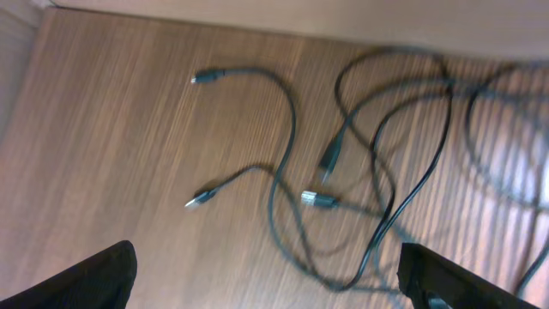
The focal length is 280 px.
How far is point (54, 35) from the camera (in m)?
0.38
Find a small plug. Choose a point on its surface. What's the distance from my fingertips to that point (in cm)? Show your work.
Where the fingertips would meet: pixel (270, 256), depth ≈ 9.5 cm
Small plug: pixel (207, 75), depth ≈ 31.1 cm
Ahead = object depth - fingertip depth = 31.1 - 9.5 = 21.6 cm
Right of the fingertips ≈ -7.2 cm
Down from the fingertips ≈ -12.2 cm
Total distance = √(ahead² + right² + down²) = √(21.6² + (-7.2)² + (-12.2)²) = 25.8 cm
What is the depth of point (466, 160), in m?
0.24
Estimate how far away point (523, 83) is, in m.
0.23
